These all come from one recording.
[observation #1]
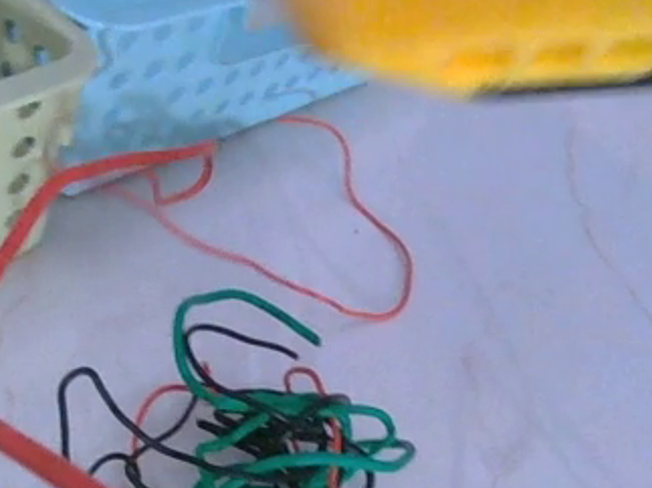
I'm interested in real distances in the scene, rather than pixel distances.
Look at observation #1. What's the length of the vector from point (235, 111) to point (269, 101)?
2.3 centimeters
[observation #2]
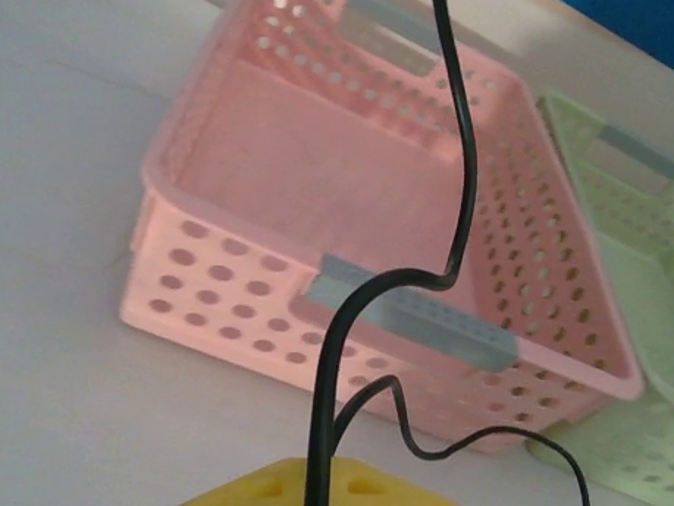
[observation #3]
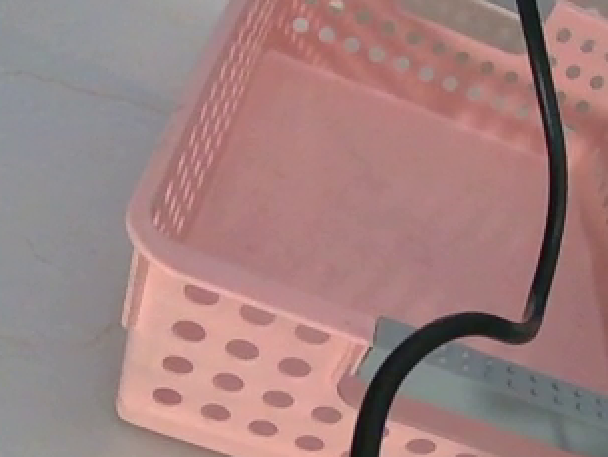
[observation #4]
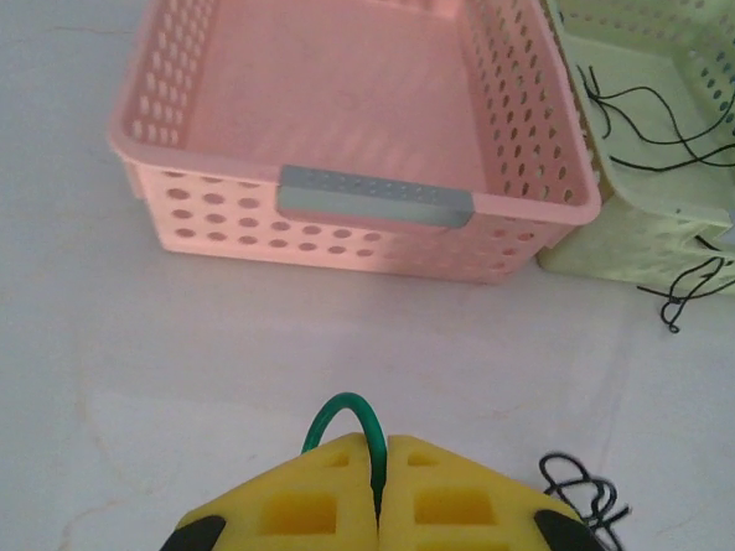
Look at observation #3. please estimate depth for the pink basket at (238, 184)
34.5 centimeters
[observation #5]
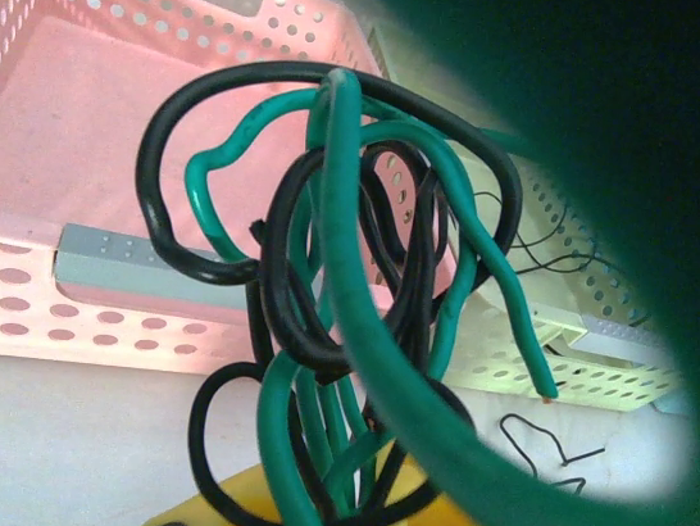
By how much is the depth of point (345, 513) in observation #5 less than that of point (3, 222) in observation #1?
17.7 centimeters
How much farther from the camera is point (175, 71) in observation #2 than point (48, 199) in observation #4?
13.2 centimeters
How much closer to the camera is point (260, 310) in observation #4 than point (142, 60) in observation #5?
10.9 centimeters
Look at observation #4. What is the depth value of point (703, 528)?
23.7 centimeters
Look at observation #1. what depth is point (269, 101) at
34.9 centimeters
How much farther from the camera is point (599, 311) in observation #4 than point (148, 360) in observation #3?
7.8 centimeters
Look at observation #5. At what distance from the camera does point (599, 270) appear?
39.3 centimeters
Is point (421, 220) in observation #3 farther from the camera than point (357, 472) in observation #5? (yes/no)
yes
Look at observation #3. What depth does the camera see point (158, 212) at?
21.1 centimeters
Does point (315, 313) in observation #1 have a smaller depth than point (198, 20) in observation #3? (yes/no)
yes
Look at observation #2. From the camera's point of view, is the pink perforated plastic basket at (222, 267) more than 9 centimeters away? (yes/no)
yes
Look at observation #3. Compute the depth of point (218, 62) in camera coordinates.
25.8 centimeters
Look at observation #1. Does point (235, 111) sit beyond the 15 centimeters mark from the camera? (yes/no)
yes
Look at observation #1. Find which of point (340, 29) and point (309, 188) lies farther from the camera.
point (309, 188)
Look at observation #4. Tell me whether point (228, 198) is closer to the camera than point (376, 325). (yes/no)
yes
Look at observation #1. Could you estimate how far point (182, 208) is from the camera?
31.0 centimeters
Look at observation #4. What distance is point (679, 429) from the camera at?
26.3 centimeters
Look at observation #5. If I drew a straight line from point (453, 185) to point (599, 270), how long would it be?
36.4 centimeters
